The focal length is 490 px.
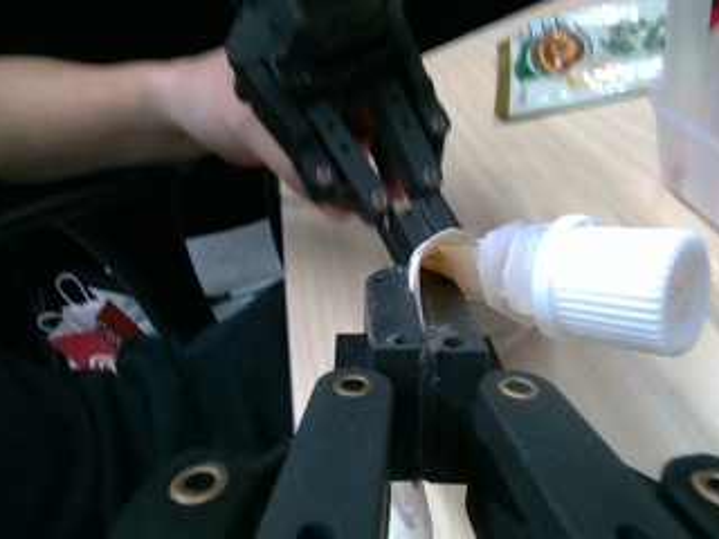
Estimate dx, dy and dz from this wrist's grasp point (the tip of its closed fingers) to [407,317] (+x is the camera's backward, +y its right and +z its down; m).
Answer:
(0.022, 0.000, 0.002)

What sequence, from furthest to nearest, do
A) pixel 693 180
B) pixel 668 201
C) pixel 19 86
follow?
pixel 19 86 > pixel 668 201 > pixel 693 180

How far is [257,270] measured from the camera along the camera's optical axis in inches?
54.49

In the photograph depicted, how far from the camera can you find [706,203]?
0.213m

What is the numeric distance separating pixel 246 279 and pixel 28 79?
1070 millimetres

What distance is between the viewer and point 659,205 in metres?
0.240

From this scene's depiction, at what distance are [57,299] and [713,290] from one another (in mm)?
1253

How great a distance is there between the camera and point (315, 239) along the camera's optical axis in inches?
12.75

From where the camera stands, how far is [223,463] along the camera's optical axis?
5.8 centimetres

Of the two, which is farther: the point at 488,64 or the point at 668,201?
the point at 488,64

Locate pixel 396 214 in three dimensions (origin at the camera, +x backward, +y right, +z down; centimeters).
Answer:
(-18.8, 1.4, -2.1)

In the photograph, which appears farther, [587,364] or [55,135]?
[55,135]

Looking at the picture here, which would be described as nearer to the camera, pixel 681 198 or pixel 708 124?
pixel 708 124

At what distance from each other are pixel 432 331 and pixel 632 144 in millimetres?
257

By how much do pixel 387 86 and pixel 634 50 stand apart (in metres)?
0.236

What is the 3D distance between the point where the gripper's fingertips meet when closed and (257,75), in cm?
11.4

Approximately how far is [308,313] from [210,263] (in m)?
1.289

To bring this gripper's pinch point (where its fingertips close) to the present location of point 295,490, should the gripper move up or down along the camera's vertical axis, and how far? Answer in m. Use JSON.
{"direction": "down", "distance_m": 0.017}

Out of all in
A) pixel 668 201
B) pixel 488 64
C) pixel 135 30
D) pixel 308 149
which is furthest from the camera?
pixel 135 30

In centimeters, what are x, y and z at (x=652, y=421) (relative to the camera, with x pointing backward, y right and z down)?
(-17.1, 10.3, 5.4)

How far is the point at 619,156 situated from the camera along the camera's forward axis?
0.276 m

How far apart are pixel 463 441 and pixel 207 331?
1.045 feet

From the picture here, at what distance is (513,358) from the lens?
0.209 m

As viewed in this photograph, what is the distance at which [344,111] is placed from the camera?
198mm

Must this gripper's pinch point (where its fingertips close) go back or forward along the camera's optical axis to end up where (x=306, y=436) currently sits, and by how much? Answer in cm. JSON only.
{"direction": "back", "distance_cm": 5.1}

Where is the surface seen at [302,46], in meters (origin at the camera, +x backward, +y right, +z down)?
(-0.167, -0.020, -0.077)

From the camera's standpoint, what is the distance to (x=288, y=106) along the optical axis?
18.1 centimetres
